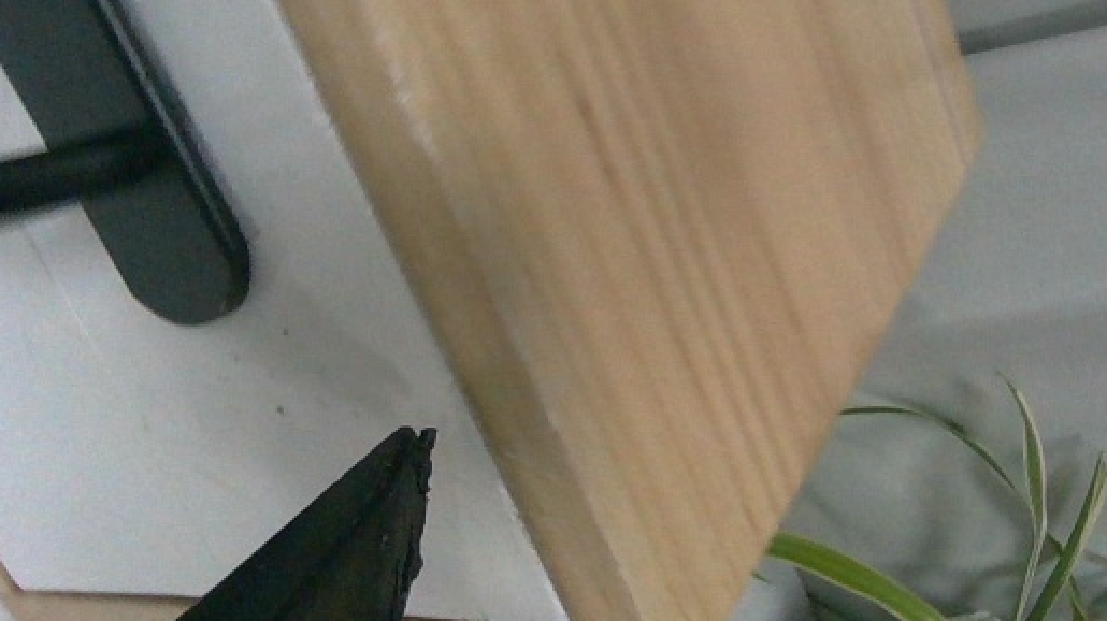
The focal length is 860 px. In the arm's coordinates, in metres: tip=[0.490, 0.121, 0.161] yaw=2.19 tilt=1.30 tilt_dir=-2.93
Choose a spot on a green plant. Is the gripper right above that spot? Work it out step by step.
Green plant: at (1067, 564)
Where the gripper would land: (632, 457)
Gap right in the image ≈ 0.373 m
Gap up in the image ≈ 0.053 m (as if seen from straight overhead; perspective puts the point's pixel below the landing spot)
Image right, in the arm's axes = (cos(yaw), sin(yaw)) = (cos(2.19), sin(2.19)) = (-0.580, 0.814)
Image up, in the arm's axes = (-sin(yaw), cos(yaw)) = (-0.814, -0.580)
Move = gap right · image right + gap up · image up = 0.373 · (-0.580, 0.814) + 0.053 · (-0.814, -0.580) = (-0.259, 0.273) m
Goal = tip + move = (0.490, 0.121) + (-0.259, 0.273) = (0.231, 0.394) m
Length of the move = √((-0.259)² + 0.273²) = 0.376 m
Lined up (within 0.02 m)? 0.376 ≥ 0.02, so no
